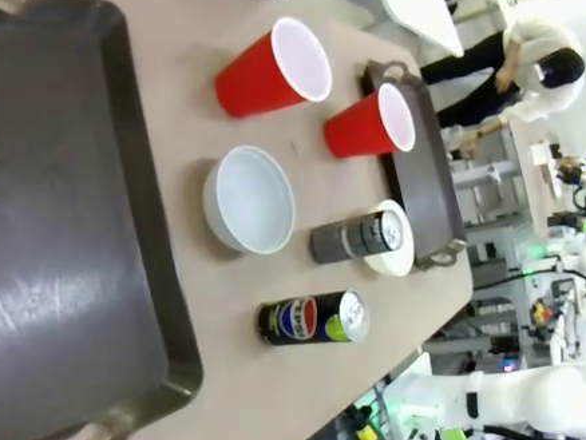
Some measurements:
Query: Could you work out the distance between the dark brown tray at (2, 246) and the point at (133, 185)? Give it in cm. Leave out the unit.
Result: 13.6
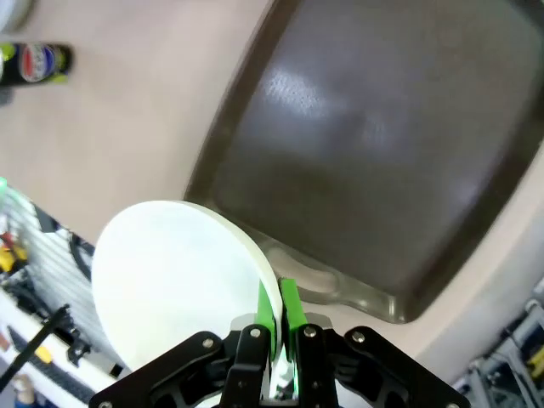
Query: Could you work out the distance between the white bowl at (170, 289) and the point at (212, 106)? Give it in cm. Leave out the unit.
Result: 18.8
